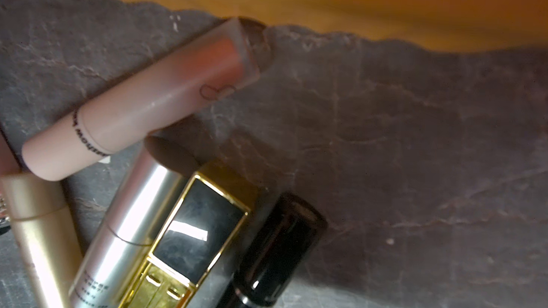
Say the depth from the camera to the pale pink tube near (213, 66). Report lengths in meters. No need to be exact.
It's roughly 0.08 m from the lens.

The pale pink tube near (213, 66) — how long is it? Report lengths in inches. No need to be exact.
That's around 4 in.

